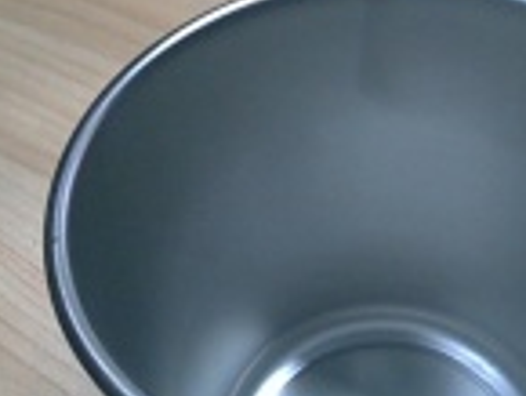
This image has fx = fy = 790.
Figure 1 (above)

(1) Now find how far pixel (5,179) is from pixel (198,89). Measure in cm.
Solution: 15.5 centimetres
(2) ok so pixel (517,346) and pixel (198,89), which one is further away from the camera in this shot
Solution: pixel (517,346)
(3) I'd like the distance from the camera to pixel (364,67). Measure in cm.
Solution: 13.5 centimetres
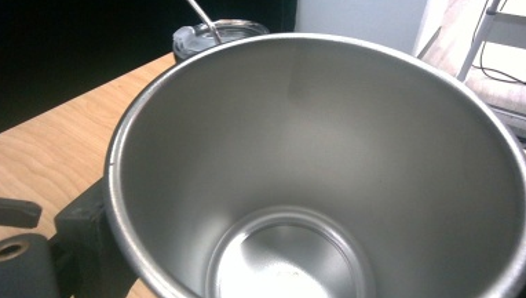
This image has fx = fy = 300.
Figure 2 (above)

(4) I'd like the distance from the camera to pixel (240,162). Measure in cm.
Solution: 12.6 centimetres
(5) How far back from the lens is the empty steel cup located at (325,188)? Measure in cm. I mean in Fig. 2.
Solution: 13.4 centimetres
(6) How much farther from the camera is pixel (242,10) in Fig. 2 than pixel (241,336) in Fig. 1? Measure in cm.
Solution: 132.2 centimetres
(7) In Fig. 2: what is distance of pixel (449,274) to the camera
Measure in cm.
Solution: 7.8 centimetres
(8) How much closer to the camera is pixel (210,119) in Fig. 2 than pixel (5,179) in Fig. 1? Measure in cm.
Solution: 14.9 centimetres
